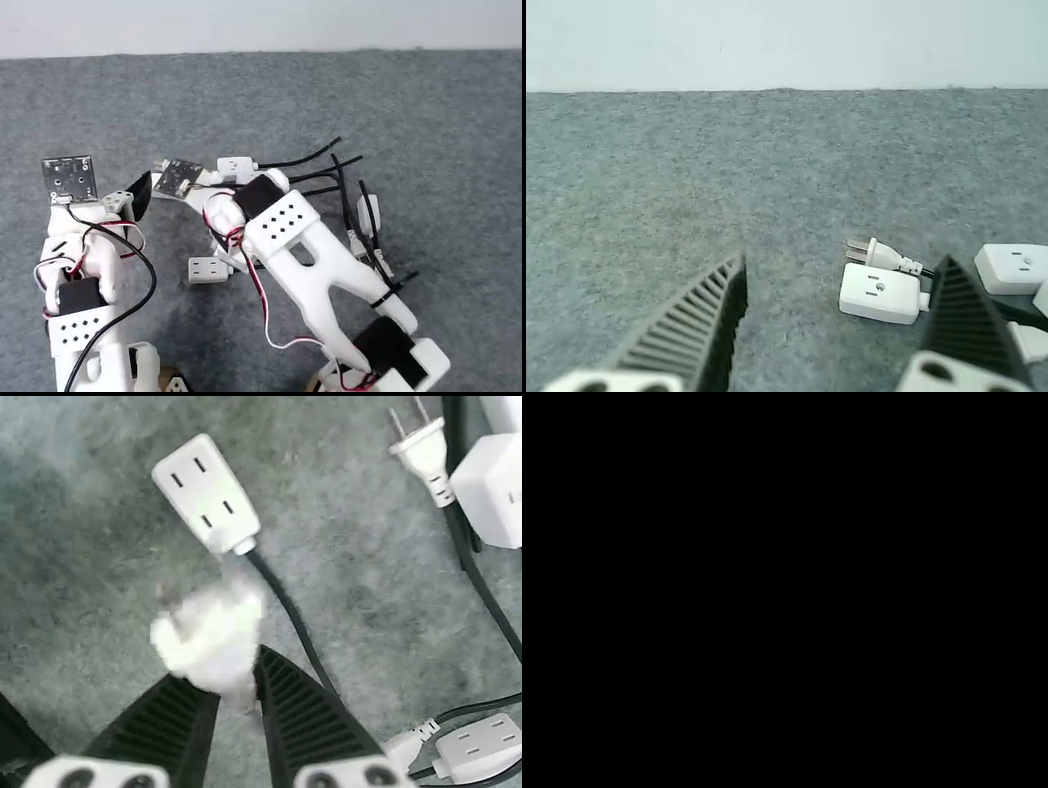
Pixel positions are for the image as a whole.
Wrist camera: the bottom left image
(1) Confirm or deny: the white outlet socket seen at (206,493) is wider than 5 cm.
Solution: no
(2) length the white outlet socket seen at (206,493) please
Solution: 5.6 cm
(3) Between the blurred white two-prong plug seen at (208,630) and the white outlet socket seen at (206,493), what's the distance?
Solution: 7.8 cm
(4) Quick one: depth of the white outlet socket seen at (206,493)?
Solution: 16.0 cm
